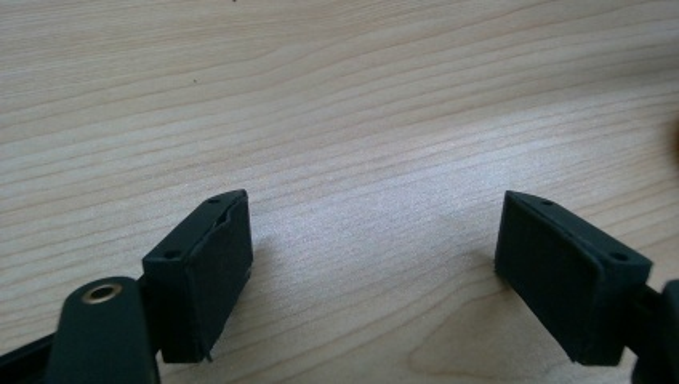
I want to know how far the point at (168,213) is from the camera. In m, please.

0.114

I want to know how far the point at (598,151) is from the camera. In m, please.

0.125

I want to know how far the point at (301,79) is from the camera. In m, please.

0.142

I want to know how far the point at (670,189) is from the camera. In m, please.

0.117

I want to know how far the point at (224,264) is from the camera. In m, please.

0.075

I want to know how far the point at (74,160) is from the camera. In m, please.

0.124

